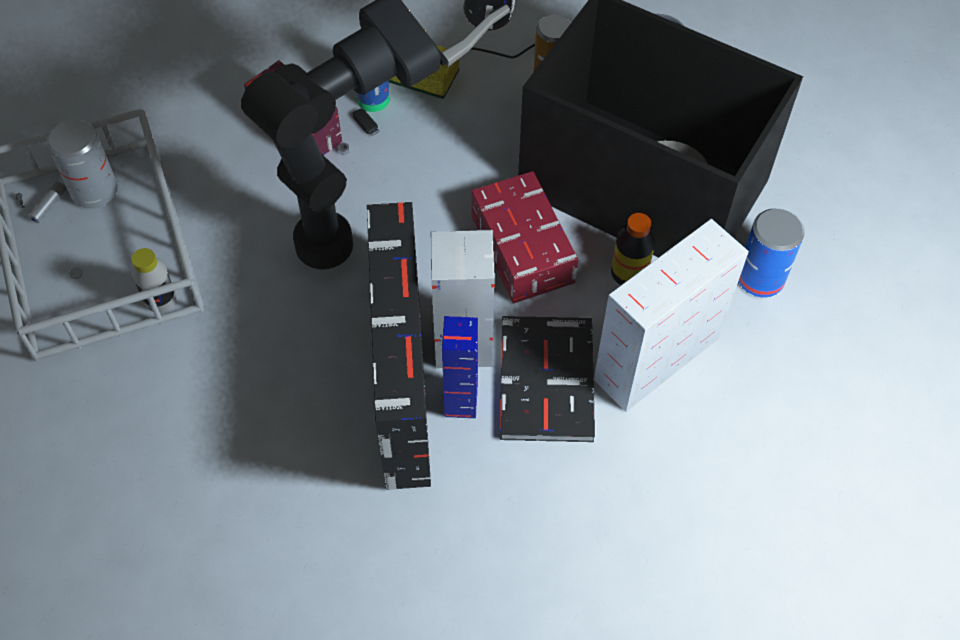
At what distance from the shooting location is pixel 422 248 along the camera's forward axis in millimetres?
1702

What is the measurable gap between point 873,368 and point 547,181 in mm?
500

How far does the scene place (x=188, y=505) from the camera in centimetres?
150.6

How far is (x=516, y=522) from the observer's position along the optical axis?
58.93 inches

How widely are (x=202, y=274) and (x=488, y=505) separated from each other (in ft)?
1.687

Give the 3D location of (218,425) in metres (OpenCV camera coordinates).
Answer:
(-0.332, 0.134, 1.562)

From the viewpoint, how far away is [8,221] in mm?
1708

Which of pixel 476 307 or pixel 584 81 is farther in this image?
pixel 584 81

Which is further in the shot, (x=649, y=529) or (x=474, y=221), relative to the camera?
(x=474, y=221)

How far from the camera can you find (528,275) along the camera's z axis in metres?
1.609

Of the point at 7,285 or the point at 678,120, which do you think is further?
the point at 678,120

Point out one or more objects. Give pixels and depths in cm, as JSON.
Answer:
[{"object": "box", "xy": [463, 285], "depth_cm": 143.4}]

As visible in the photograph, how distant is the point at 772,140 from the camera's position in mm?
1594

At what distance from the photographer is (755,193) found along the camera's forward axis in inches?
66.77

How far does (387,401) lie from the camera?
4.481 ft

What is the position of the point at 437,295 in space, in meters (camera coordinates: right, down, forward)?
(-0.050, -0.029, 1.451)

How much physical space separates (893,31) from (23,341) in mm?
1359

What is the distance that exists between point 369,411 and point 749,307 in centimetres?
52.8
